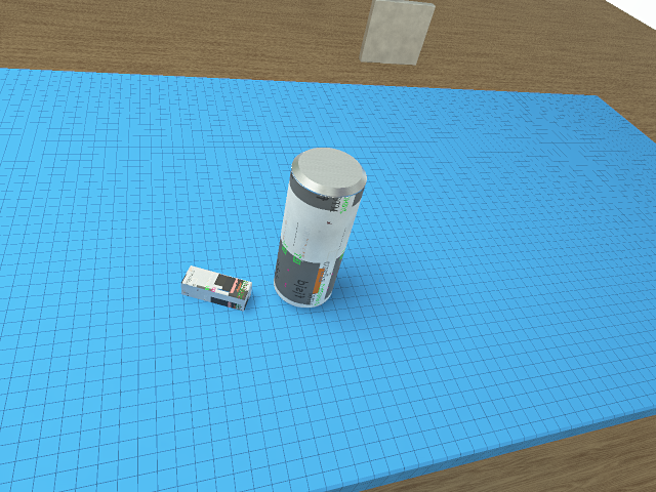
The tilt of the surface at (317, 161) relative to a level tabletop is 0°.
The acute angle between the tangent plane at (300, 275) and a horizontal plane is 90°.
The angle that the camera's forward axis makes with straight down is 45°.
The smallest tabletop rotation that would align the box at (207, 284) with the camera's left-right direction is 11°.
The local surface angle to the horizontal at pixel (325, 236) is 90°.
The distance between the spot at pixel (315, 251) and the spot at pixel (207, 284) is 9.9 cm.
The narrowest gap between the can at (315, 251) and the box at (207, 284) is 2.0 cm.
